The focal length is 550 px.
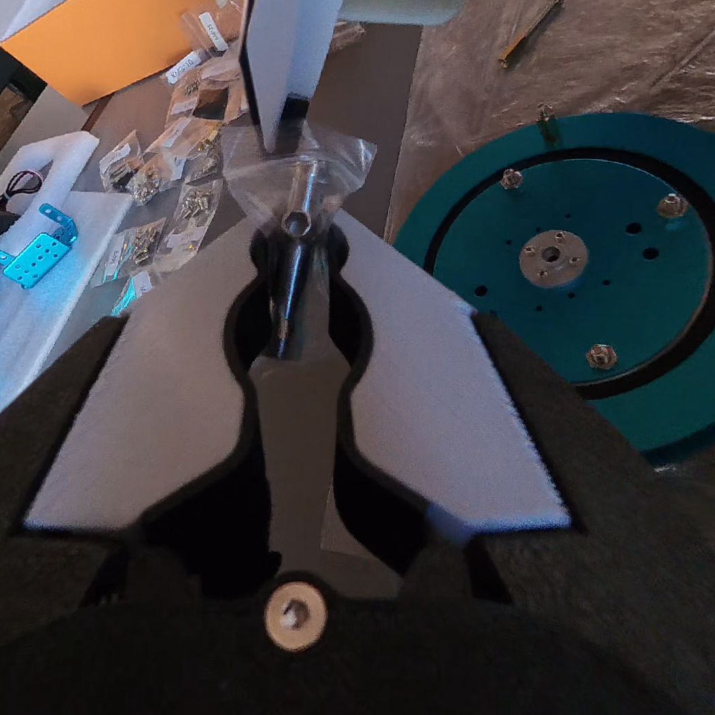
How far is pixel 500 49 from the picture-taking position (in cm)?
25.5

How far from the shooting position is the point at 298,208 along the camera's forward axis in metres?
0.11

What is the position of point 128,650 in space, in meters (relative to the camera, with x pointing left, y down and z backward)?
(0.021, 0.025, -0.053)

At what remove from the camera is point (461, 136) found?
0.814ft

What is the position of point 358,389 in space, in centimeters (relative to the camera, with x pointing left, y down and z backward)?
(0.1, 0.4, -8.3)

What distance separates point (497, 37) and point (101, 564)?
286mm

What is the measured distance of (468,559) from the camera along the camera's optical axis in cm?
6.8

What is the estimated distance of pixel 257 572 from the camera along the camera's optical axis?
22.2 centimetres

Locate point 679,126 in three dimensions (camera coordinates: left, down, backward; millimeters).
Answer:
(-101, -75, -176)

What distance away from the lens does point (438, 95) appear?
0.26 m

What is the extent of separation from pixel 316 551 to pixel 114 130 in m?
0.39

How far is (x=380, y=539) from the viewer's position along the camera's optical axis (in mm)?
80

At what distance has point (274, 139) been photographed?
11.4 cm

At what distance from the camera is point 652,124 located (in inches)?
7.10
